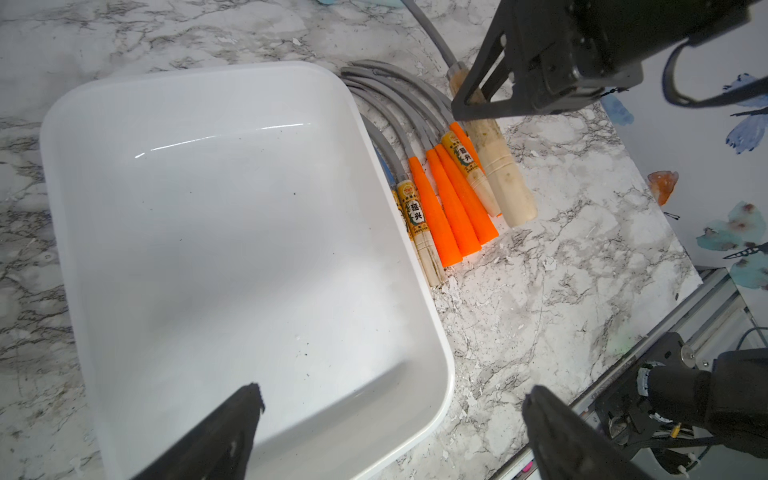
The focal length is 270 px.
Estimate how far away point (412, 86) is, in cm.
40.3
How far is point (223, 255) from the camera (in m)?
0.276
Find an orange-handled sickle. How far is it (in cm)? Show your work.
Position in the image: (486, 232)
Opposite edges: (437, 145), (490, 240)
Size in the image = √((490 − 437)² + (240 − 145)²) = 109 px
Real size ≈ 14.4 cm
Distance from the camera = focal length × real size / size in the image = 270 × 14.4 / 109 = 35.7 cm
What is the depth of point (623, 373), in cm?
37.7
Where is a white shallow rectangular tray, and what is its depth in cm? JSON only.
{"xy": [241, 267], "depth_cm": 27.8}
